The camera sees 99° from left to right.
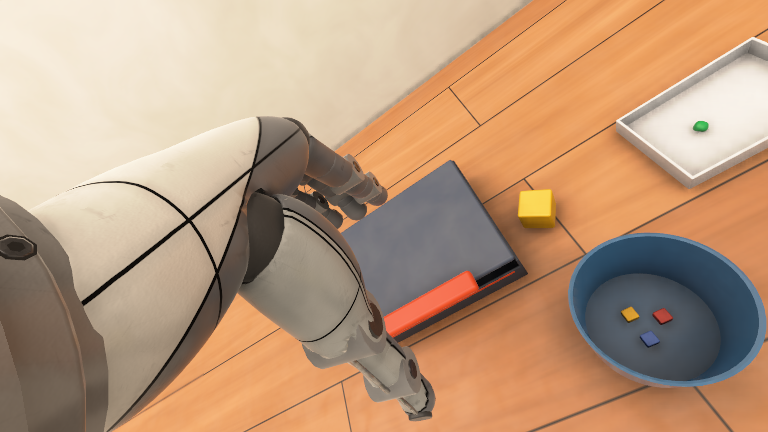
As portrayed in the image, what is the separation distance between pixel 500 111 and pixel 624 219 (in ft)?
0.75

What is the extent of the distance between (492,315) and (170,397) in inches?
23.80

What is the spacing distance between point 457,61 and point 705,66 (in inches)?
13.32

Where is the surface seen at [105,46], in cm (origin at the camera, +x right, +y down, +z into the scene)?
(-116.6, -71.0, 138.5)

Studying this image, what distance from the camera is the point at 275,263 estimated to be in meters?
0.08

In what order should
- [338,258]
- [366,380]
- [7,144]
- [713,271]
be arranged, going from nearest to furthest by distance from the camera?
[338,258] < [366,380] < [713,271] < [7,144]

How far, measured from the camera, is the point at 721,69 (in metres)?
0.35

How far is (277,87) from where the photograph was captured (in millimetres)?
1712

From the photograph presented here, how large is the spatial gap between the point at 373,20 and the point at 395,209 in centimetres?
150.1

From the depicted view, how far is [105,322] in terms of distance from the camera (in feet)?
0.16

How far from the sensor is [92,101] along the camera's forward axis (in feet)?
4.99

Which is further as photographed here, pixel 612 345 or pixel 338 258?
pixel 612 345

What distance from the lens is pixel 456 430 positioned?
33.9 cm

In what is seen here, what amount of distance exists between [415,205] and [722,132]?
31.7cm

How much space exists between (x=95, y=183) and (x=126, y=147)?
2125mm

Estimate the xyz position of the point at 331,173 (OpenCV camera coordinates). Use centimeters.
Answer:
(-2.6, -2.1, 16.1)

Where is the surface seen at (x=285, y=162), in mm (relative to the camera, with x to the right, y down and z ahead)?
(-31, -17, 105)

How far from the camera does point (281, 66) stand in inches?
64.62

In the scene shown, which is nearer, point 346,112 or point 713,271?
point 713,271

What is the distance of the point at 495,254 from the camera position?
0.34 meters

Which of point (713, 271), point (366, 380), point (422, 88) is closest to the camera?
point (366, 380)

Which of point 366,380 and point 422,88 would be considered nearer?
point 366,380

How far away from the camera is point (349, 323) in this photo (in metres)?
0.10
